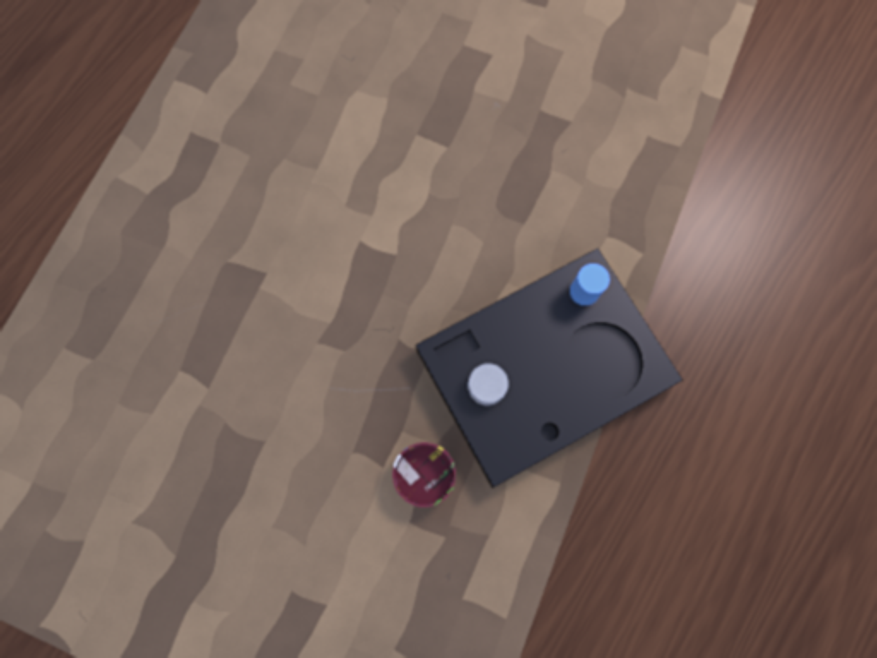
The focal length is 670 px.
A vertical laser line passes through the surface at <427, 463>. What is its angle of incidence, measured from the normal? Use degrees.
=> 0
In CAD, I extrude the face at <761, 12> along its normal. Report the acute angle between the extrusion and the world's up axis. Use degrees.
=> 1
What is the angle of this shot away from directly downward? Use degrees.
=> 14
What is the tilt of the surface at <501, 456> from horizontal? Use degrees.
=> 0
